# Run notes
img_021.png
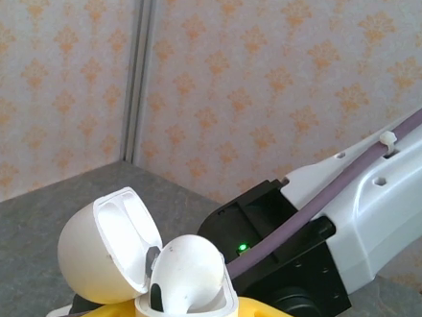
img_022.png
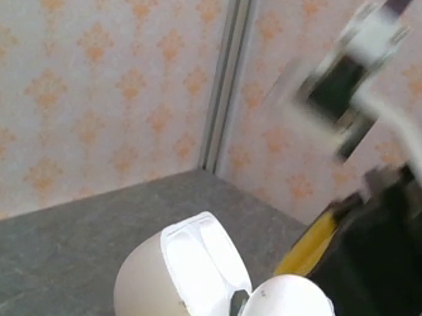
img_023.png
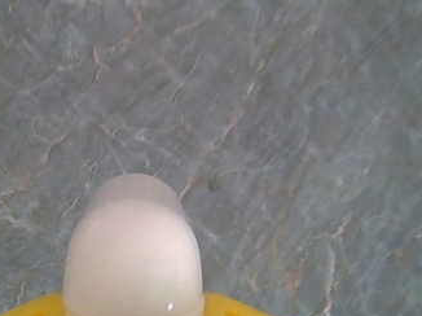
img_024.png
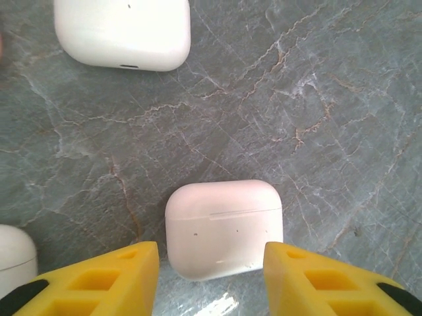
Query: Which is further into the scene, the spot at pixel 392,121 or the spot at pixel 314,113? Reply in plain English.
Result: That's the spot at pixel 392,121.
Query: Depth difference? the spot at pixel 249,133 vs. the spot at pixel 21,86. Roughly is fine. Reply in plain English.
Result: Around 4 cm deeper.
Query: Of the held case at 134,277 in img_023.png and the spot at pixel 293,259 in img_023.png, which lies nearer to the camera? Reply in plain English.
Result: The held case at 134,277 in img_023.png is in front.
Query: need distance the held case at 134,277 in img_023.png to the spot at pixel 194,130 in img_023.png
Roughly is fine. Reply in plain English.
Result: Approximately 17 cm.
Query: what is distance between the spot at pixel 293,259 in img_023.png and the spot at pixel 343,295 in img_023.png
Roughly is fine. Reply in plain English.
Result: Looks like 4 cm.
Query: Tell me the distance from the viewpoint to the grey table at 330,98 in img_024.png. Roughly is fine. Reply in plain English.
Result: Close to 17 cm.
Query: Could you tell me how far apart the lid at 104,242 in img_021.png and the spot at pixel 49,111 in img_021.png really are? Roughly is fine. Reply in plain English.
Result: About 75 cm, straight-line.
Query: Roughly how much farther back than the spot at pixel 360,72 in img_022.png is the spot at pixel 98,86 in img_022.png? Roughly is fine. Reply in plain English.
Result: Depth difference is 58 cm.
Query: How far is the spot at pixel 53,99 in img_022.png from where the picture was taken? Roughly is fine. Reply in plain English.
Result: Looks like 71 cm.
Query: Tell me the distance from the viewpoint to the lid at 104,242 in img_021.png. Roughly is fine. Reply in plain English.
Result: About 7 cm from the camera.
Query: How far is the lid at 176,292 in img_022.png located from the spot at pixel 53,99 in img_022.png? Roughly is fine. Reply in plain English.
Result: Somewhere around 68 cm.
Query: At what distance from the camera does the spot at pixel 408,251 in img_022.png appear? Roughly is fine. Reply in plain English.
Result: Its depth is about 17 cm.
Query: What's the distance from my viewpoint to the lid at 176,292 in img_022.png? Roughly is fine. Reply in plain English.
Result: 7 cm from the camera.
